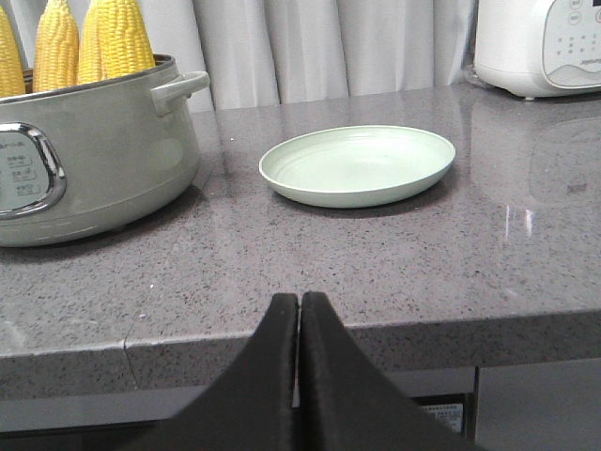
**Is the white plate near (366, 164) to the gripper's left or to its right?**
Right.

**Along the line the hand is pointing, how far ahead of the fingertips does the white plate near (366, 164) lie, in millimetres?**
Approx. 392 millimetres.

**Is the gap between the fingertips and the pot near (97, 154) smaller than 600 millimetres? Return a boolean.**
True

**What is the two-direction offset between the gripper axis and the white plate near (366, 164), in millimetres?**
Right: 77 millimetres and down: 64 millimetres.

